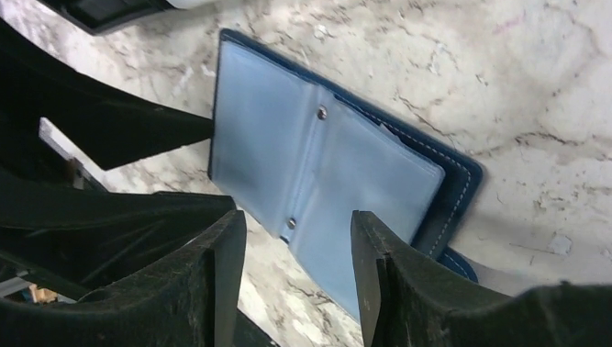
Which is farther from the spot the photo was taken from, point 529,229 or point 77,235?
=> Point 77,235.
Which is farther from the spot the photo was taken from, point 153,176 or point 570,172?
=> Point 153,176.
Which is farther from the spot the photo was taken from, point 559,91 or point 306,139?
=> Point 306,139.
